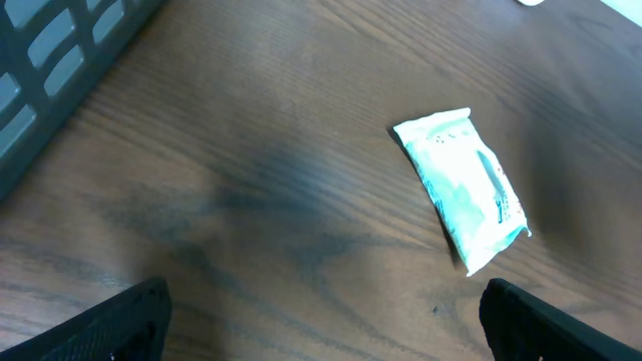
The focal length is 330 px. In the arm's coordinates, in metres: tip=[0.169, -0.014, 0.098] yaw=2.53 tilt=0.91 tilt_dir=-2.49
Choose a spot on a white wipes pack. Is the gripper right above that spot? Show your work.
White wipes pack: pixel (462, 175)
Going straight down, the gripper lands at: (254, 305)
Error right in the picture: about 0.143 m
Error up in the picture: about 0.093 m
Picture right, in the arm's axes = (cos(yaw), sin(yaw)) = (cos(2.53), sin(2.53)) = (-0.819, 0.574)
Picture up, in the arm's axes = (-sin(yaw), cos(yaw)) = (-0.574, -0.819)
Move = error right * picture right + error up * picture up = 0.143 * (-0.819, 0.574) + 0.093 * (-0.574, -0.819) = (-0.170, 0.006) m
New position = tip + move = (0.169, -0.014) + (-0.170, 0.006) = (-0.001, -0.008) m
Distance to move = sqrt((-0.170)^2 + 0.006^2) = 0.170 m
Lined up (within 0.02 m)? 0.170 >= 0.02, so no
